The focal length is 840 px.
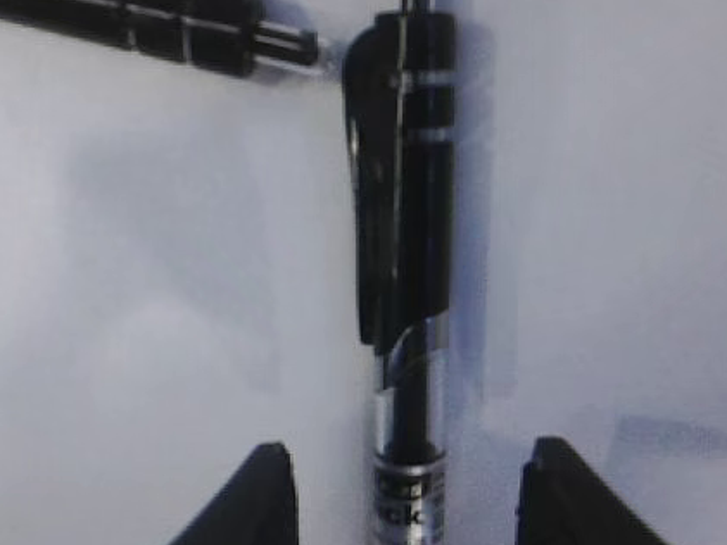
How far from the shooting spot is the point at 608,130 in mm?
125

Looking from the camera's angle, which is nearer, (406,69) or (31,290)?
(406,69)

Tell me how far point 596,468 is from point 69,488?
0.294 feet

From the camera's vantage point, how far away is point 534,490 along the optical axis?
0.344 feet

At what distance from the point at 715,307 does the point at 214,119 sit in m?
0.08

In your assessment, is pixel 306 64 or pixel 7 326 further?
pixel 7 326

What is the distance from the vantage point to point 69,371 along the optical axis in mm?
144

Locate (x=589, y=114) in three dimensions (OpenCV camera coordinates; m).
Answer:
(0.034, -0.023, 0.125)

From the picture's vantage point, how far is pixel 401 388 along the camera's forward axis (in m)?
0.13

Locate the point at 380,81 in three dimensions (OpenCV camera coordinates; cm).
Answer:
(0.2, -2.7, 11.9)

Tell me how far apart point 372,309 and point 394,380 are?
0.039ft

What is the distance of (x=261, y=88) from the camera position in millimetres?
129

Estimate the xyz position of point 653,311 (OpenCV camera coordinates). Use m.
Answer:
(0.045, 0.006, 0.130)

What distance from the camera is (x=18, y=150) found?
0.445 ft

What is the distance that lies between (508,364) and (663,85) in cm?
4.9

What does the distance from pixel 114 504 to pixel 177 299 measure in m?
0.04

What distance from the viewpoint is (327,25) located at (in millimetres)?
126

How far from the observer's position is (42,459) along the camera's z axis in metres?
0.15

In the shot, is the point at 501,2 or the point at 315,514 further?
the point at 315,514

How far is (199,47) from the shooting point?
0.12 m

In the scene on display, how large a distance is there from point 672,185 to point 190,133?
74 mm
